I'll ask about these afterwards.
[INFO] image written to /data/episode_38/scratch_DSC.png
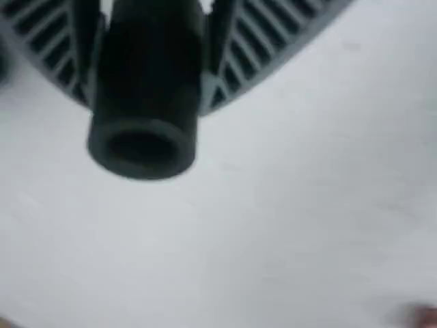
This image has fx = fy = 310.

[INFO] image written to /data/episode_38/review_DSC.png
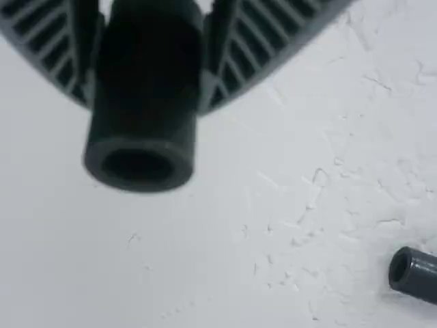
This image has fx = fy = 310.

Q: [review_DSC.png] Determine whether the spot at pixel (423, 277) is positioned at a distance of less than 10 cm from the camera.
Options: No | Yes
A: No
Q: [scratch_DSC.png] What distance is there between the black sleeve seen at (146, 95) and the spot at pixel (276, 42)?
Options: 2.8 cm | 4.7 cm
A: 4.7 cm
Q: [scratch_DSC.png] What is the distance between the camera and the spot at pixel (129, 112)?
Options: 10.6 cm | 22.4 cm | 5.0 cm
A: 10.6 cm
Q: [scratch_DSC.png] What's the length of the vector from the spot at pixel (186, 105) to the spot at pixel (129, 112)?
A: 2.0 cm
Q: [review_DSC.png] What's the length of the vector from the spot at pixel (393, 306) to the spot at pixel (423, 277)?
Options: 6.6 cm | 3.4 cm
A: 3.4 cm
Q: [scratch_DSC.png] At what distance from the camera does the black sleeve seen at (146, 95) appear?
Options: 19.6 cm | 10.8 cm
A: 10.8 cm
